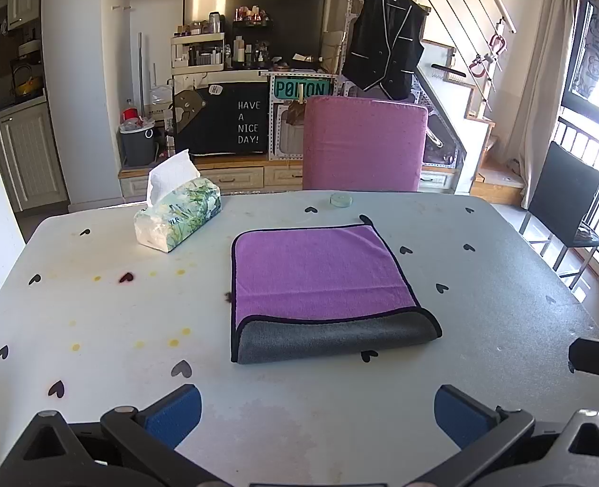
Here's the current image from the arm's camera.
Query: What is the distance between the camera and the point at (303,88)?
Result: 2.03 m
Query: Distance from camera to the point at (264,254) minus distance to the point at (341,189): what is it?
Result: -1.51 m
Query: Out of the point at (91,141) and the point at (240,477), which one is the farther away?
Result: The point at (91,141)
